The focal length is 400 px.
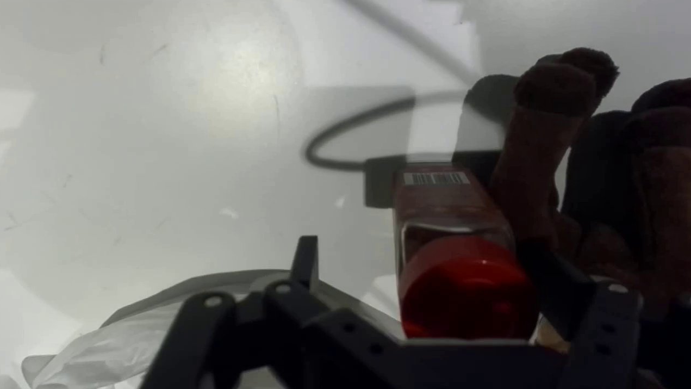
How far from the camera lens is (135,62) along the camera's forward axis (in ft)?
0.705

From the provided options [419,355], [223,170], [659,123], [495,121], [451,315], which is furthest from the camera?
[223,170]

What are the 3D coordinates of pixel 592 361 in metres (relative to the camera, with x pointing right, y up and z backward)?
(0.050, -0.034, -0.080)

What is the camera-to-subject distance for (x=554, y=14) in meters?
0.188

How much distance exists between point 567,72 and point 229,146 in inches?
6.72

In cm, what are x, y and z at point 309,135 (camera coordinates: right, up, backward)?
(-2.0, 3.3, -22.2)

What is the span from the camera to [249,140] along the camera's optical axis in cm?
22.7

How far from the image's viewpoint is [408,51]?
20.1 centimetres

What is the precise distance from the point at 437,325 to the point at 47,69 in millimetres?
241

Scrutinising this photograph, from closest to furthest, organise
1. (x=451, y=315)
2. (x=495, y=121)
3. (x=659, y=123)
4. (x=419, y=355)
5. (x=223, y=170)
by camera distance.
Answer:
(x=419, y=355)
(x=451, y=315)
(x=659, y=123)
(x=495, y=121)
(x=223, y=170)

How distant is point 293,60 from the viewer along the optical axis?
8.16 inches

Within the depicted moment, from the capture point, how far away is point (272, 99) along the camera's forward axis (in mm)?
217

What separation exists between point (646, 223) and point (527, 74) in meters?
0.087

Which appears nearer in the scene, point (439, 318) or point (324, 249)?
point (439, 318)

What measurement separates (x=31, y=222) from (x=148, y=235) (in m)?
0.078

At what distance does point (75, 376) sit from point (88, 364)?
0.011 meters

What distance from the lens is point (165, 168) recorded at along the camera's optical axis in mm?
238

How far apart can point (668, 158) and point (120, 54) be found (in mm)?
270

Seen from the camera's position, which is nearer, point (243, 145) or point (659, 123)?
point (659, 123)

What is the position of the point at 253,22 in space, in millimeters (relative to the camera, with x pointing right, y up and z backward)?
(-46, 86, -202)

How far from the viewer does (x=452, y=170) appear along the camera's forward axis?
0.653 ft

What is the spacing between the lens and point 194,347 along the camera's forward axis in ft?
0.298

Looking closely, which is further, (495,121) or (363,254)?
(363,254)
